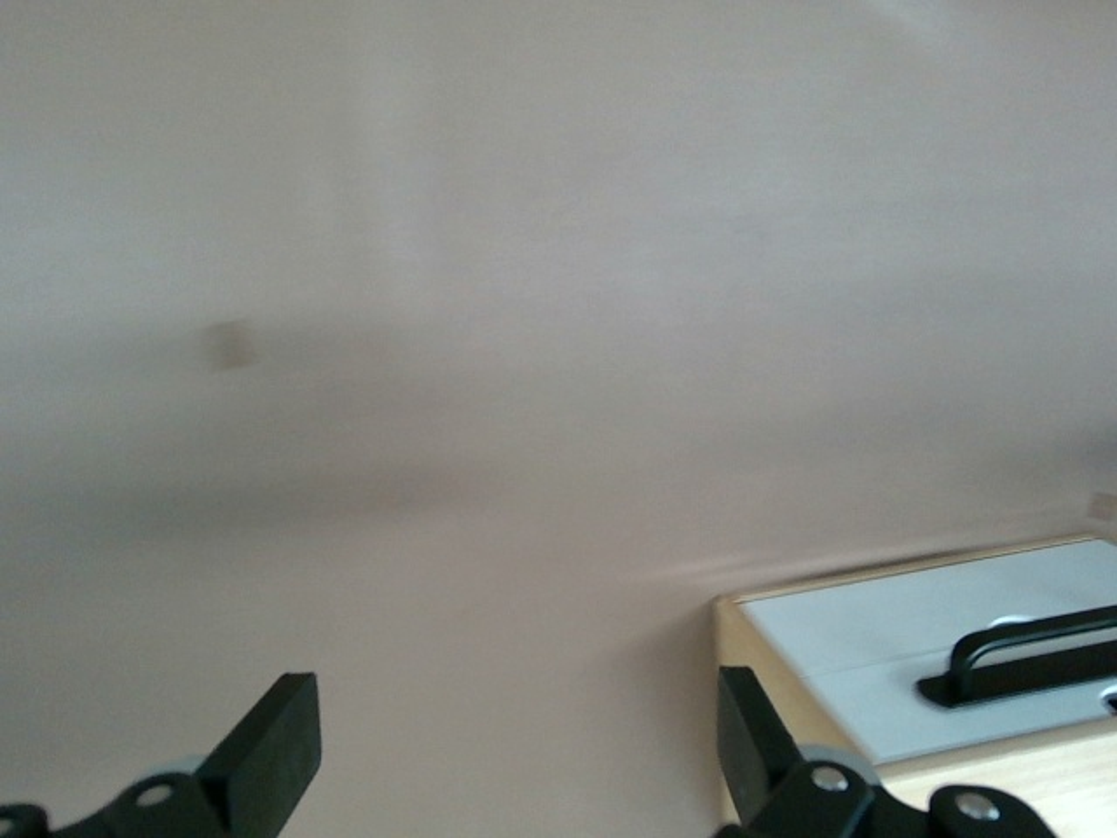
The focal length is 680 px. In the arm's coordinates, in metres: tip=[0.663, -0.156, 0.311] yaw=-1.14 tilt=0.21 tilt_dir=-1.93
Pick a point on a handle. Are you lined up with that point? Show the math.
Handle: at (964, 685)
Going straight down, the gripper lands at: (480, 412)
Offset right in the image ≈ 0.263 m
Offset up in the image ≈ -0.137 m
Image right, in the arm's axes = (cos(yaw), sin(yaw)) = (cos(-1.14), sin(-1.14)) = (0.418, -0.909)
Image up, in the arm's axes = (-sin(yaw), cos(yaw)) = (0.909, 0.418)
Move = offset right × image right + offset up × image up = 0.263 × (0.418, -0.909) + (-0.137) × (0.909, 0.418) = (-0.015, -0.296) m
Target = tip + move = (0.663, -0.156) + (-0.015, -0.296) = (0.648, -0.452) m
Distance to move = √((-0.015)² + (-0.296)²) = 0.296 m
Lined up (within 0.02 m)? 0.296 ≥ 0.02, so no
